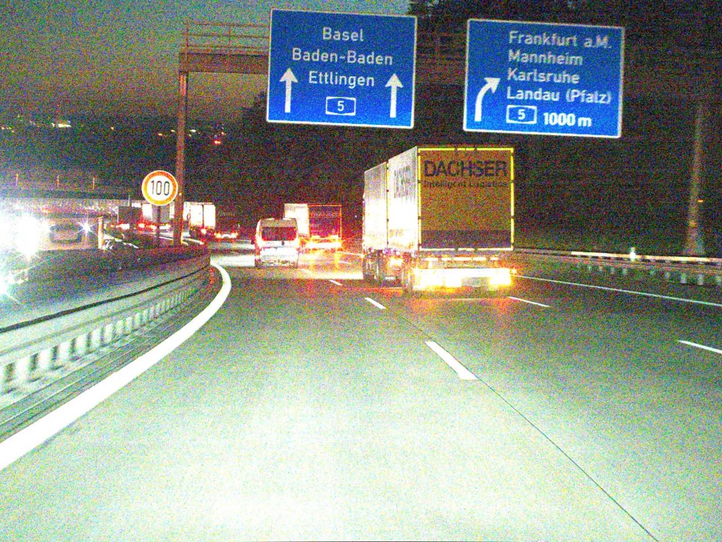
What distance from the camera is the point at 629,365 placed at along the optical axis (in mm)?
18824

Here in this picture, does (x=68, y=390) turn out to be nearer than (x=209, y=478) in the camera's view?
No

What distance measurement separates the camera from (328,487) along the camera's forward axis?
31.9 ft

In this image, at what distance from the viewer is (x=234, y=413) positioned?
13837mm

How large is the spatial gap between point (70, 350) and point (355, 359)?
3608mm

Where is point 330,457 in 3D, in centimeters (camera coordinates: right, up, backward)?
(-21, -131, -1097)

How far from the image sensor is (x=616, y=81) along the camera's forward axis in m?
55.6

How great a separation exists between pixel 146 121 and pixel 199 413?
19.9 m

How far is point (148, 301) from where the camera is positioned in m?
24.8

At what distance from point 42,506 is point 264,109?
152ft

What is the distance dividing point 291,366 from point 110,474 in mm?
8580

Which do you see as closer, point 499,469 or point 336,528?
point 336,528

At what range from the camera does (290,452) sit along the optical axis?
11.2m

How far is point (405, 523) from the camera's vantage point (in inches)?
334

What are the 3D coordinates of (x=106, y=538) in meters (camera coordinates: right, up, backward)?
(-1.33, -1.39, -8.11)

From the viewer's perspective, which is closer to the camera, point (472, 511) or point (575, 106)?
point (472, 511)

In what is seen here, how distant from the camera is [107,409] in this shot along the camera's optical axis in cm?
1417

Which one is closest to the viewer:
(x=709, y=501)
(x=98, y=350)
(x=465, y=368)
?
(x=709, y=501)

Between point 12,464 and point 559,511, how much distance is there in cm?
405

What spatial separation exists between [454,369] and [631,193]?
186 ft

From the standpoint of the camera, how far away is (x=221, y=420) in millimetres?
13262

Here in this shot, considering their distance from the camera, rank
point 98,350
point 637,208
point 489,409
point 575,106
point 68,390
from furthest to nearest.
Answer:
point 637,208
point 575,106
point 98,350
point 68,390
point 489,409

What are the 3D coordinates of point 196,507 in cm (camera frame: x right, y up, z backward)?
(-95, -136, -895)
